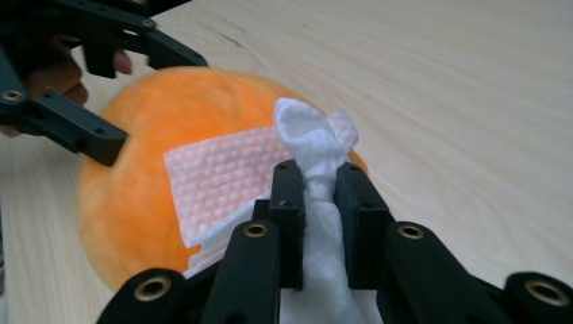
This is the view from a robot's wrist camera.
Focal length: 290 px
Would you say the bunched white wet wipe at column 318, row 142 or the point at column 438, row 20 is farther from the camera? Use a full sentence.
In this photo, of the bunched white wet wipe at column 318, row 142 and the point at column 438, row 20, the more distant one is the point at column 438, row 20.

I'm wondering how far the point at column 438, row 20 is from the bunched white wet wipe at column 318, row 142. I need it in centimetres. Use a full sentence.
The bunched white wet wipe at column 318, row 142 and the point at column 438, row 20 are 30.4 cm apart.

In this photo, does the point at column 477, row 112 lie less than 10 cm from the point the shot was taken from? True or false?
false

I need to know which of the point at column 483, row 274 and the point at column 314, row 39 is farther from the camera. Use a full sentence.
Between the point at column 314, row 39 and the point at column 483, row 274, the one that lies farther from the camera is the point at column 314, row 39.

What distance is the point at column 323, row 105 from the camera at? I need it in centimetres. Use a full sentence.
The scene depth at the point at column 323, row 105 is 25.4 cm.

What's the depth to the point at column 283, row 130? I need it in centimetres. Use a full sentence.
The distance from the camera to the point at column 283, row 130 is 11.6 cm.

